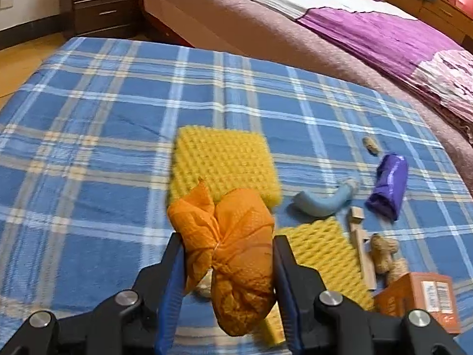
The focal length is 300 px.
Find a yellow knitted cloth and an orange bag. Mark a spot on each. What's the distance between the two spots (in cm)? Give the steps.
Yellow knitted cloth: at (232, 159), depth ≈ 23.6 cm
Orange bag: at (226, 238), depth ≈ 11.5 cm
Difference in the image plane ≈ 3.4 cm
Depth difference = 23.6 − 11.5 = 12.1 cm
Distance = √(difference in the image plane² + depth difference²) = √(3.4² + 12.1²) = 12.6 cm
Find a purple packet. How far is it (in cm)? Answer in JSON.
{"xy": [385, 200], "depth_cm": 24.6}
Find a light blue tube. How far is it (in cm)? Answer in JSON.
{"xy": [312, 205], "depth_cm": 22.3}
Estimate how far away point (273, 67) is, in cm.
40.2
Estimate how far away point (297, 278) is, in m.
0.087
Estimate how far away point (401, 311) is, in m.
0.146
